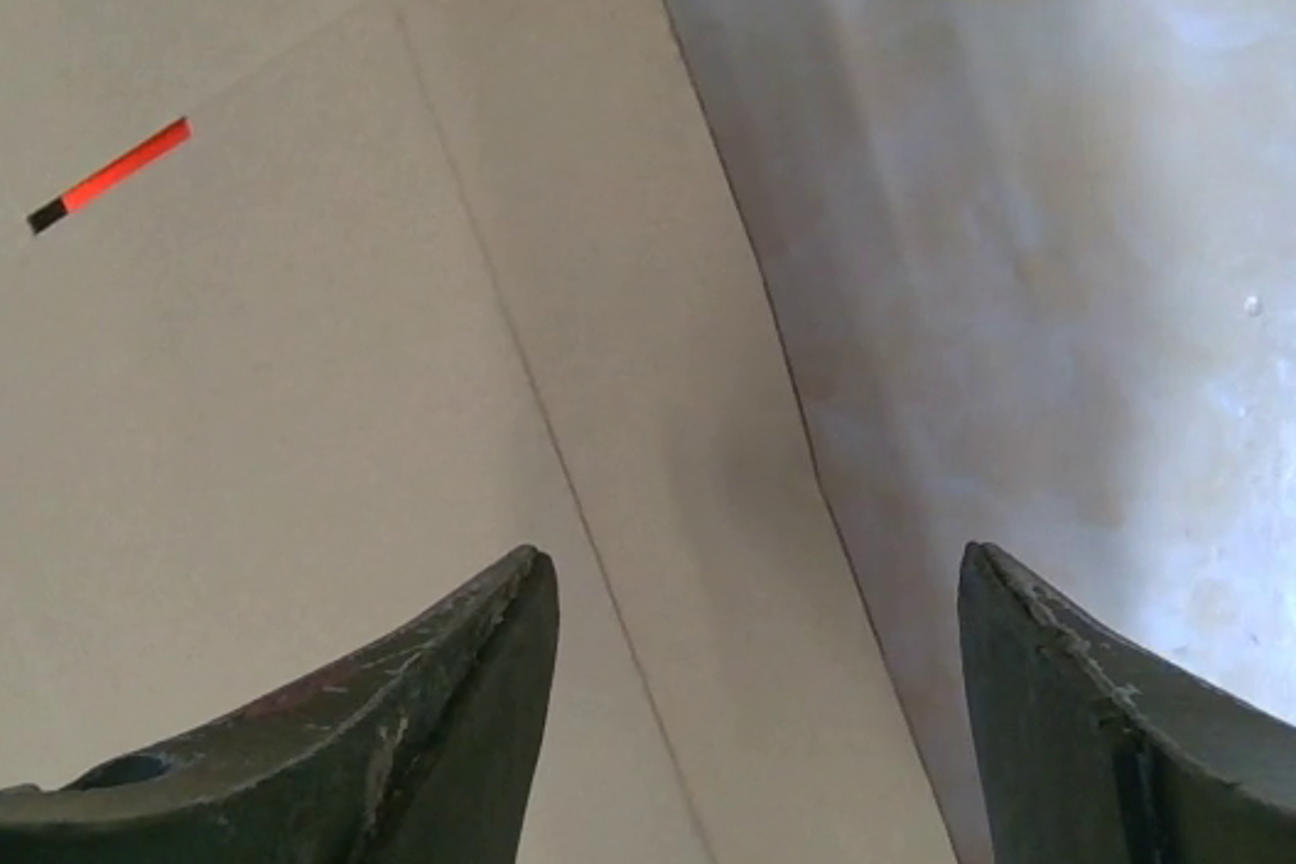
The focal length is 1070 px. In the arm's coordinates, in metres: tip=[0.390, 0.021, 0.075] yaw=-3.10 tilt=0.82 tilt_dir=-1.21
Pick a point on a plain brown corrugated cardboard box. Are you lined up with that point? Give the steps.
Plain brown corrugated cardboard box: at (384, 352)
Where the gripper would land if lowered straight down: (859, 500)
Error right in the picture ≈ -0.107 m
Error up in the picture ≈ 0.026 m
Picture right, in the arm's axes = (cos(yaw), sin(yaw)) = (cos(-3.10), sin(-3.10)) = (-0.999, -0.042)
Picture up, in the arm's axes = (-sin(yaw), cos(yaw)) = (0.042, -0.999)
Move = error right × picture right + error up × picture up = -0.107 × (-0.999, -0.042) + 0.026 × (0.042, -0.999) = (0.108, -0.021) m
Target = tip + move = (0.390, 0.021) + (0.108, -0.021) = (0.498, 0.000) m
Distance to move = √(0.108² + (-0.021)²) = 0.110 m
Lined up (within 0.02 m)? 0.110 ≥ 0.02, so no
